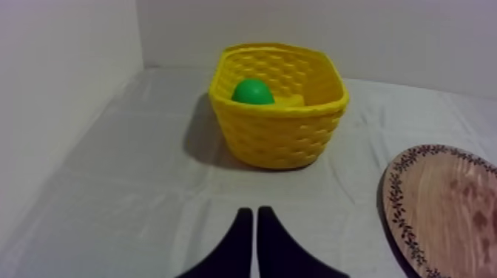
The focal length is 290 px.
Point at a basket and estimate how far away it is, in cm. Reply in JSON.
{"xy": [278, 133], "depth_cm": 33.1}
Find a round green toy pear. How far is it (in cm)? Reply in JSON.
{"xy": [252, 92], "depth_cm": 43.0}
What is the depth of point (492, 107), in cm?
56.4
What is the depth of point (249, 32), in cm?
62.5
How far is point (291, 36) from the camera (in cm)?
61.7
